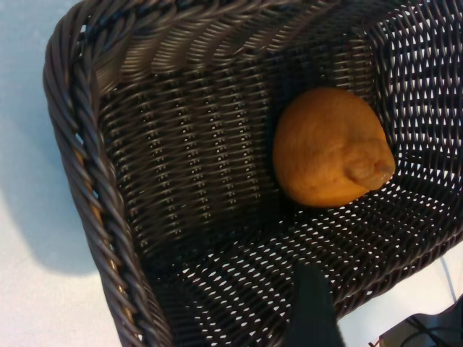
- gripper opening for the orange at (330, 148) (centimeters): 5
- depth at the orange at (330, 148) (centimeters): 17
